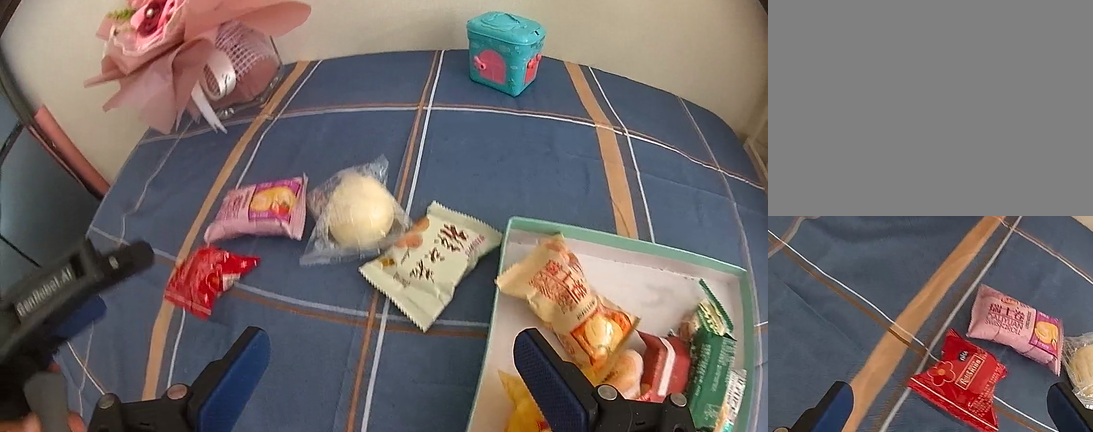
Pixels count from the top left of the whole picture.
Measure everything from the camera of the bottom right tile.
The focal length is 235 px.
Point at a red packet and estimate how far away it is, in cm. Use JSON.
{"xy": [961, 384], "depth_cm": 16.4}
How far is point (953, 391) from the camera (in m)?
0.162
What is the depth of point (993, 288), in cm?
23.3
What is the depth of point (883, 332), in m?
0.210
